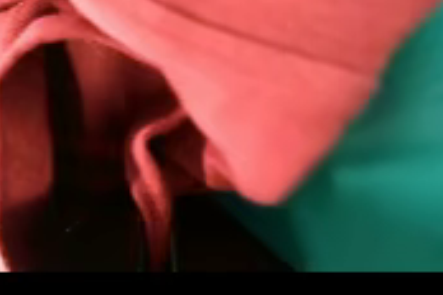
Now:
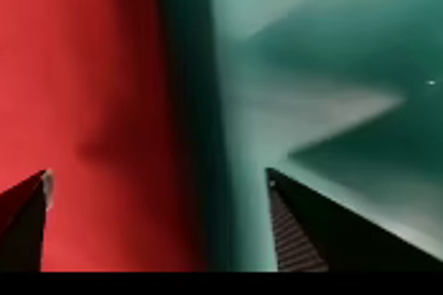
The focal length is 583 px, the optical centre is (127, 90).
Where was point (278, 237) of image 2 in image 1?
on the gripper
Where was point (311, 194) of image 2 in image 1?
on the gripper
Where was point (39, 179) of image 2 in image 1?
on the gripper
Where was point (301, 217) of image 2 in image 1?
on the gripper
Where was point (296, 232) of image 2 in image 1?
on the gripper
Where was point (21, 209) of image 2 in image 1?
on the gripper
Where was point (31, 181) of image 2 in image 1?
on the gripper
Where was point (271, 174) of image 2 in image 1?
on the gripper
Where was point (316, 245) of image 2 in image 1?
on the gripper
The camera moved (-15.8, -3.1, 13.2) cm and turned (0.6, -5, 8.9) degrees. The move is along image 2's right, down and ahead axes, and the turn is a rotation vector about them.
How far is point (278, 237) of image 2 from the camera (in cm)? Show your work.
Match in image 1: it moves with the camera, so can't triangulate
Depth by eye ~ 18.2 cm
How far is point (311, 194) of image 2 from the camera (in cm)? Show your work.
Match in image 1: it moves with the camera, so can't triangulate
Depth by eye ~ 16.8 cm
